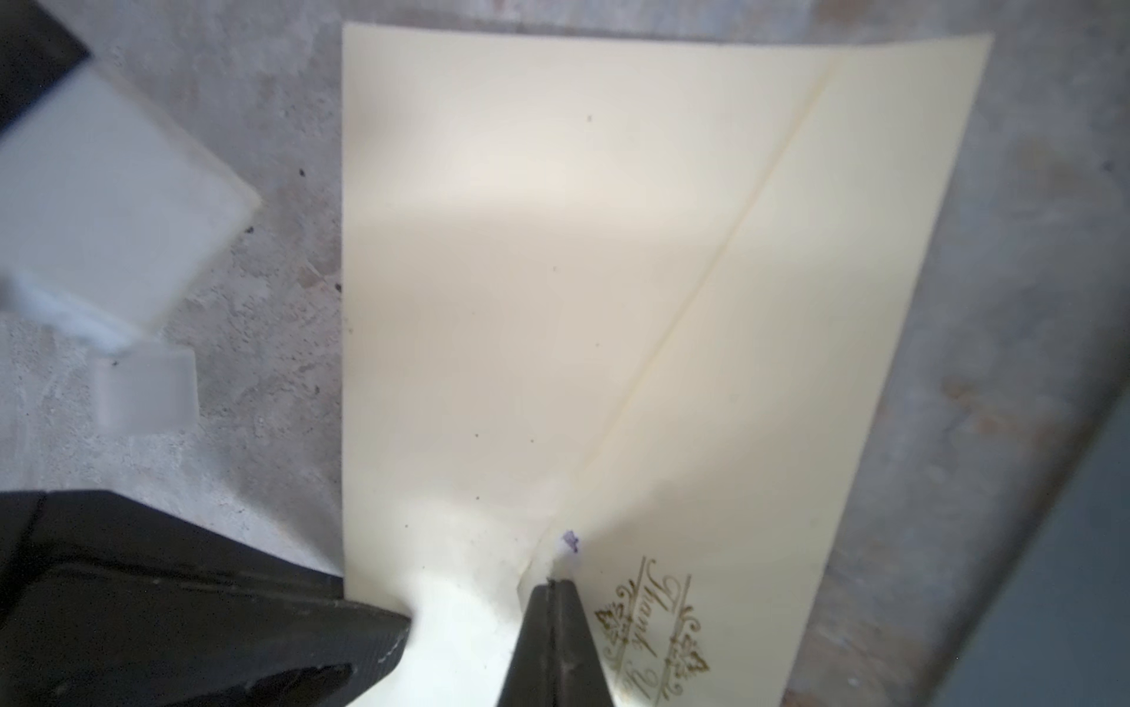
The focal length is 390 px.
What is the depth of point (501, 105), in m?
0.085
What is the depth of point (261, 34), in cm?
10.9
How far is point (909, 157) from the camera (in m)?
0.062
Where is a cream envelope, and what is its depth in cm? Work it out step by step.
Position in the image: (551, 276)
Edges: (343, 365), (886, 374)
Size in the image = √((886 - 343)² + (374 - 365)²) = 543 px
Real size ≈ 12.5 cm
Depth = focal length × real size / size in the image = 390 × 12.5 / 543 = 9.0 cm
